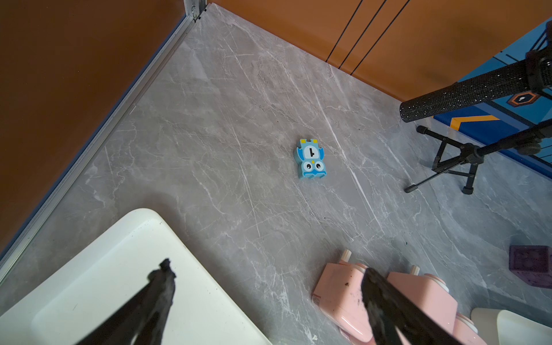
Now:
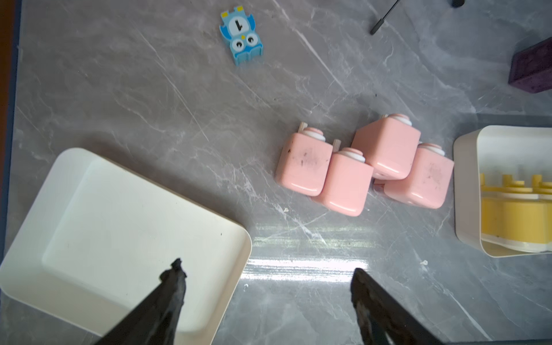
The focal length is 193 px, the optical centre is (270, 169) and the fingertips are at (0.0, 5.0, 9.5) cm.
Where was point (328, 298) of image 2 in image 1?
out of view
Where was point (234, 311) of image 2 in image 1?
out of view
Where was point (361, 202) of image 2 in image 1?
out of view
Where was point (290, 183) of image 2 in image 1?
[343, 318]
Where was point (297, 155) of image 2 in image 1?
[355, 292]
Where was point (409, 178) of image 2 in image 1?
out of view
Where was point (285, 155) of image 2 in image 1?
[339, 284]
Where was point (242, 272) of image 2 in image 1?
out of view
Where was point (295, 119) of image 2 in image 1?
[338, 241]
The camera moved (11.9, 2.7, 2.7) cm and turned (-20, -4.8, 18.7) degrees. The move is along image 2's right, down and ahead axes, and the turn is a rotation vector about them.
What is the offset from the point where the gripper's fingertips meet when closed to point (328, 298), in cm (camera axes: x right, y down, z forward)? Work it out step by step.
Match in image 1: out of view, so can't triangulate
Estimated depth ≈ 30.4 cm
Right of the camera ≈ 9.1 cm
Down from the camera ≈ 19.1 cm
From the fingertips = (right, down, depth) − fingertips = (9.1, 19.1, 30.4) − (0.0, 5.0, 9.5) = (9.1, 14.1, 20.9) cm
Between the fingers? no
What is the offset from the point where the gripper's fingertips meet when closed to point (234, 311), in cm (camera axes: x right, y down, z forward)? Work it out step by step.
Match in image 1: out of view, so can't triangulate
Estimated depth ≈ 29.1 cm
Right of the camera ≈ -5.5 cm
Down from the camera ≈ 20.0 cm
From the fingertips = (right, down, depth) − fingertips = (-5.5, 20.0, 29.1) − (0.0, 5.0, 9.5) = (-5.5, 15.0, 19.6) cm
Between the fingers? no
